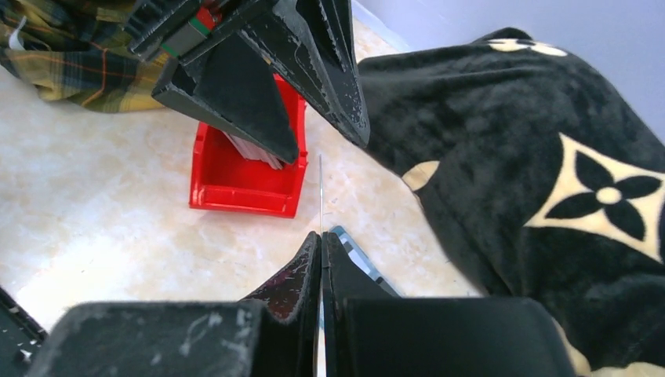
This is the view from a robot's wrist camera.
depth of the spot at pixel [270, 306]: 72 millimeters
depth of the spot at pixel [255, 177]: 444 millimeters
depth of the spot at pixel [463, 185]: 444 millimeters
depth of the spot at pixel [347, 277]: 92 millimeters
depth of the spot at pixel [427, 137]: 471 millimeters
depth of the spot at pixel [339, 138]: 529 millimeters
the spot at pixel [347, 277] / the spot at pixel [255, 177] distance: 369 millimeters
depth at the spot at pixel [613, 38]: 529 millimeters
